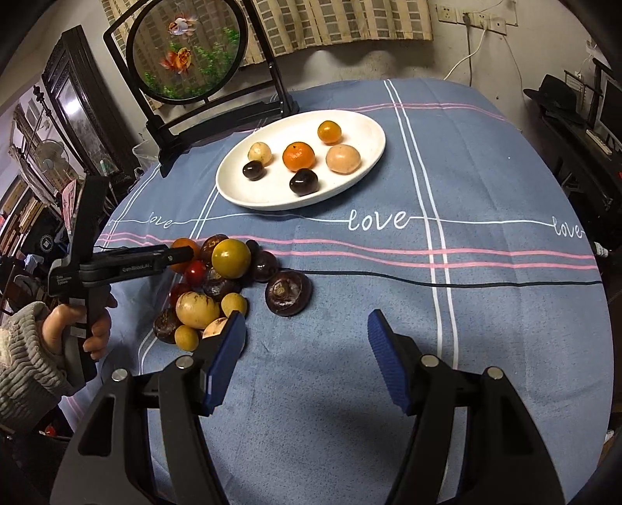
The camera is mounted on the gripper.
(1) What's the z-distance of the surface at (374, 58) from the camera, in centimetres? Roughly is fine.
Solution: 74 cm
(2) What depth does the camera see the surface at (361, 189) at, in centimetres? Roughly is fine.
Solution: 27 cm
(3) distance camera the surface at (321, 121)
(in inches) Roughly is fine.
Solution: 15 in
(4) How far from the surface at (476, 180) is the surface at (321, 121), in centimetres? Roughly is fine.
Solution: 28 cm
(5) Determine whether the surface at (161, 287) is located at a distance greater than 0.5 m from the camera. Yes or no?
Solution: no
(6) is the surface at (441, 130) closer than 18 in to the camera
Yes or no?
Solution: yes
